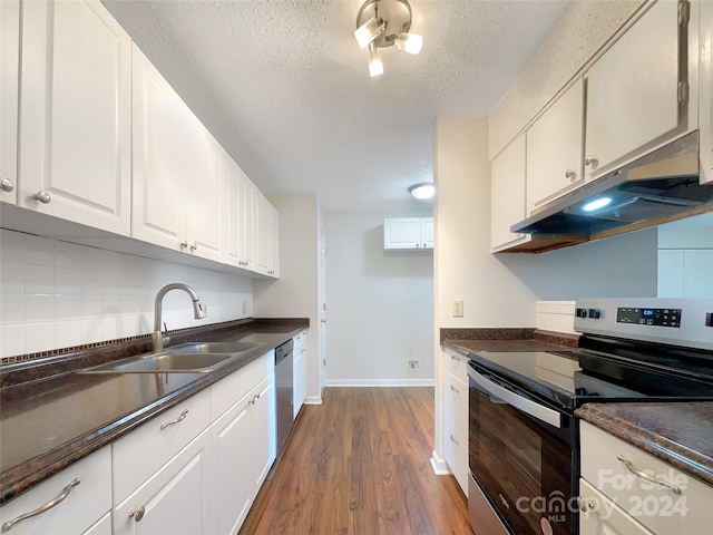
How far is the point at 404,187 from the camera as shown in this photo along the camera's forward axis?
127 inches

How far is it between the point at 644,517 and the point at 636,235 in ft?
6.15

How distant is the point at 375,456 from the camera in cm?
218

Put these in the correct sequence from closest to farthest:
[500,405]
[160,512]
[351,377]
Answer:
1. [160,512]
2. [500,405]
3. [351,377]

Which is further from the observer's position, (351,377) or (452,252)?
(351,377)

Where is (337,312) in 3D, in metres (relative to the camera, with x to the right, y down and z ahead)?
(-0.27, 0.62, 4.02)

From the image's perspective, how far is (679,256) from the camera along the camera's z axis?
1521 mm

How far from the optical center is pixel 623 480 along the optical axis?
2.18 ft

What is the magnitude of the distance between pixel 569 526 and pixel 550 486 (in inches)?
3.8

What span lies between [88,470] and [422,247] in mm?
3530

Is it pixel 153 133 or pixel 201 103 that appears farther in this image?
pixel 201 103

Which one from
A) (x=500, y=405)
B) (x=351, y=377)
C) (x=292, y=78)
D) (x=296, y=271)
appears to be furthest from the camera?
(x=351, y=377)

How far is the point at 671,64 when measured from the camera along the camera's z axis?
873mm

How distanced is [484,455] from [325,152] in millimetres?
2293

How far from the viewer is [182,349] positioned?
1.78 m

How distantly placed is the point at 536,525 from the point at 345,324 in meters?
3.15

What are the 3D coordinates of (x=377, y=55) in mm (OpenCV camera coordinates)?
(93, -955, 1311)

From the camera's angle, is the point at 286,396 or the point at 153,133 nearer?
the point at 153,133

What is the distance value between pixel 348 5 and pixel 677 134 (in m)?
1.26

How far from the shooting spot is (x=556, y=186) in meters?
1.40

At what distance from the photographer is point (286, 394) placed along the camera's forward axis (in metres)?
2.32

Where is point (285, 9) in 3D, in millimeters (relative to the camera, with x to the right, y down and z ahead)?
(-299, -1091, 1231)

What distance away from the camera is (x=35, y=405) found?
78cm
